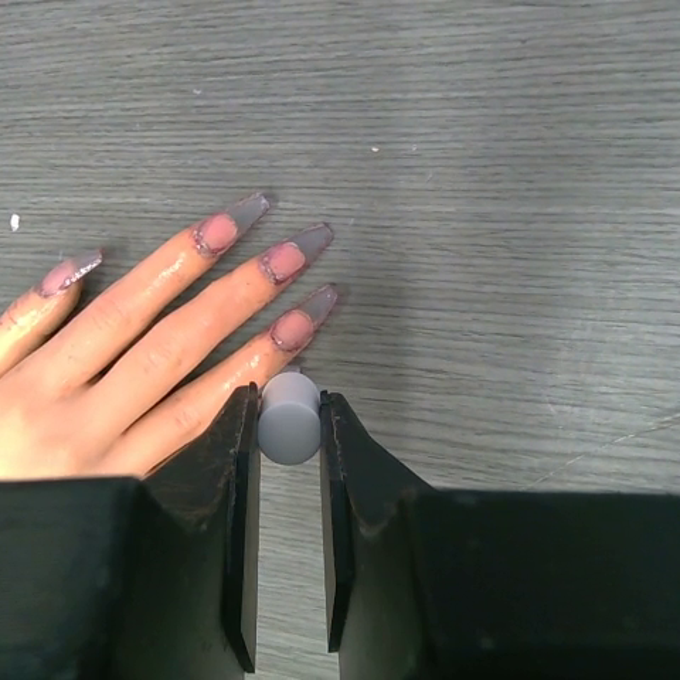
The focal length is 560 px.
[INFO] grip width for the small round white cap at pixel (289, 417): 1.3 cm
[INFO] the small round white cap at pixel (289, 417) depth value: 12.6 cm
